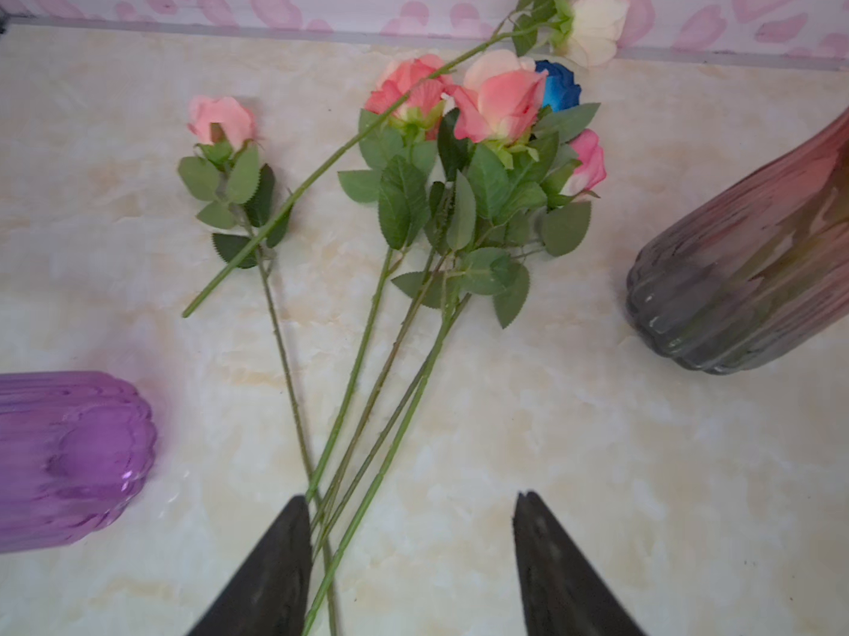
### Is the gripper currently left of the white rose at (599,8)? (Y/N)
Y

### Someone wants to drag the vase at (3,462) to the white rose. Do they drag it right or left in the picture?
right

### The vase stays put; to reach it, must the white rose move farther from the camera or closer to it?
closer

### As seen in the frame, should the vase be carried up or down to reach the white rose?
up

